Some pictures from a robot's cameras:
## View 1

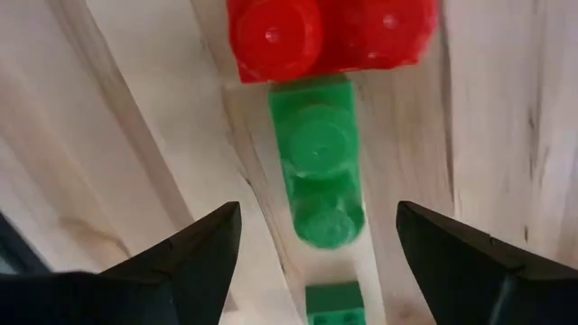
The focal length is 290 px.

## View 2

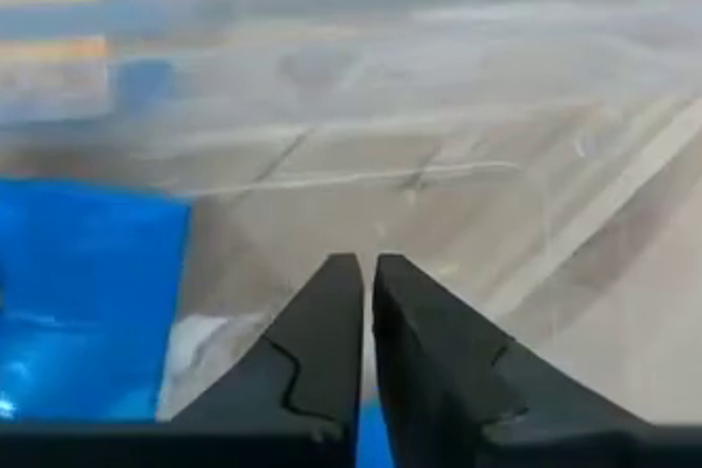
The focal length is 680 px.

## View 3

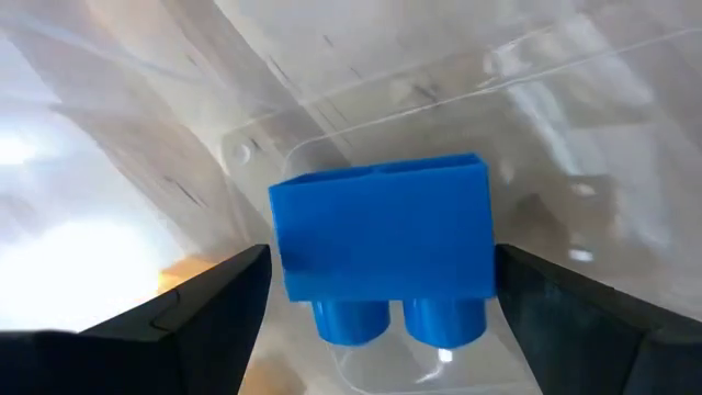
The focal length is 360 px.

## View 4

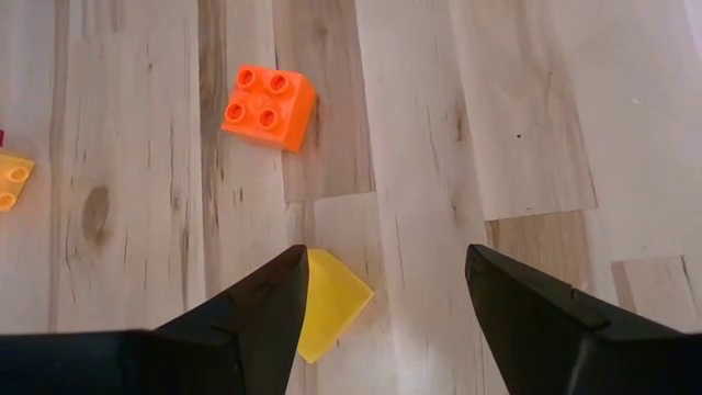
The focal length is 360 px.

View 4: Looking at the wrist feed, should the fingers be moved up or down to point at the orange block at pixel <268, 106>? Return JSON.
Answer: {"estimate": "up"}
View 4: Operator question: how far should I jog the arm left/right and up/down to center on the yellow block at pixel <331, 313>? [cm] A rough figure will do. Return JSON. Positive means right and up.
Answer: {"right_cm": -2, "up_cm": -3}
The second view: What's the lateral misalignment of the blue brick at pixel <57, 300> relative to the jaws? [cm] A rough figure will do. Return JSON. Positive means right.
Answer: {"right_cm": -7}
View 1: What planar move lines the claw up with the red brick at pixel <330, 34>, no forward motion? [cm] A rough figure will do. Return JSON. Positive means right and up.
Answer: {"right_cm": 0, "up_cm": 6}
